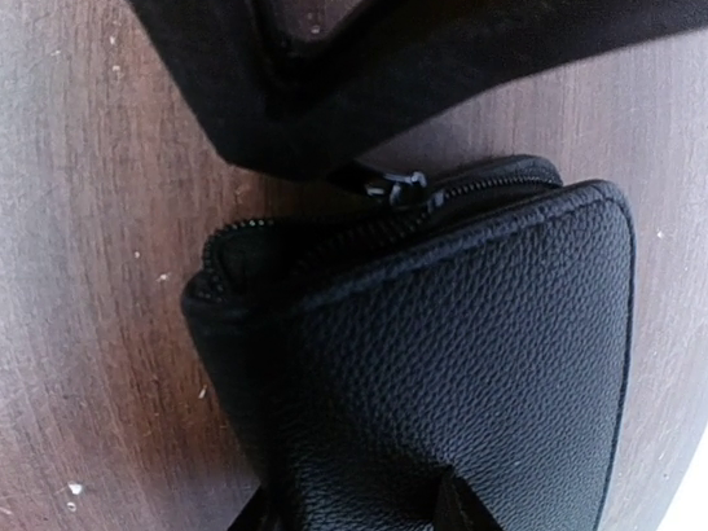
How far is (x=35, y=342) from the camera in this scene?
0.07m

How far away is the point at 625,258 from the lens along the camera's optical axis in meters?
0.10

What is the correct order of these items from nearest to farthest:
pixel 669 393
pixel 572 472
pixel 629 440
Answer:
pixel 572 472
pixel 629 440
pixel 669 393

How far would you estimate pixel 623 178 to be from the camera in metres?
0.14

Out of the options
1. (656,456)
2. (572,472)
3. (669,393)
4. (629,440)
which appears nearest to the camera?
(572,472)

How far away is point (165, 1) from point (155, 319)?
0.06 metres

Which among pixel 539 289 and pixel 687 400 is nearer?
pixel 539 289

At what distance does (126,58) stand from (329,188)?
0.05m

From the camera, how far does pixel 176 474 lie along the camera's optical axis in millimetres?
88

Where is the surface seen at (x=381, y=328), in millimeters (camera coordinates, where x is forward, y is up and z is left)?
(74, -11, -5)

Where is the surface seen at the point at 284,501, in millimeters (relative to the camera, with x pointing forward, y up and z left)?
(76, -45, 13)

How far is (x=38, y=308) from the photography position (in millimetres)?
67

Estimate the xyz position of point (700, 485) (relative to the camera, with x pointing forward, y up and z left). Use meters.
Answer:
(0.368, -0.263, -0.421)

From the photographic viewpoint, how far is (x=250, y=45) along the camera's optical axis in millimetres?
40

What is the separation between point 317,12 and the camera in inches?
3.14

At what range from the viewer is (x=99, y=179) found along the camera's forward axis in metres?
0.07

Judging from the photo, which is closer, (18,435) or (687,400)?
(18,435)

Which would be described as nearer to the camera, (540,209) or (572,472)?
(540,209)

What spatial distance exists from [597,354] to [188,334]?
9.9 cm

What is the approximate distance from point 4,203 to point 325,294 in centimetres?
6.1

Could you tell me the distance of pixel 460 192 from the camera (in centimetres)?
9.4

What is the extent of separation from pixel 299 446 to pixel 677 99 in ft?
0.71

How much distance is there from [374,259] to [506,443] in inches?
2.21
